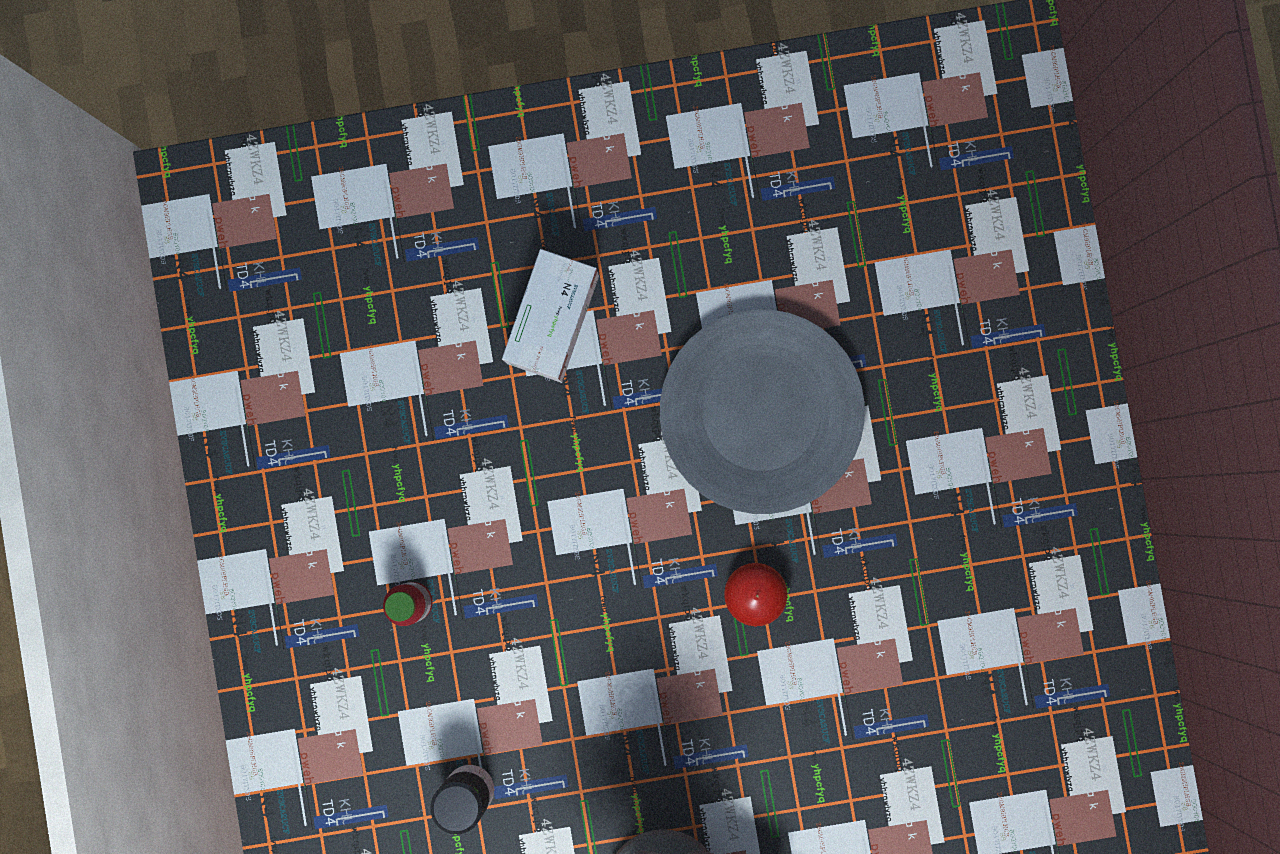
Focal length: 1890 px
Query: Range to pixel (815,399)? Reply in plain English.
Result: 2.05 m, roughly.
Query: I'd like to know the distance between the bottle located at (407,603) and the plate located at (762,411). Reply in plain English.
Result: Just about 0.43 m.
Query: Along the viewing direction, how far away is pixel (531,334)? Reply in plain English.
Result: 1.99 m or so.
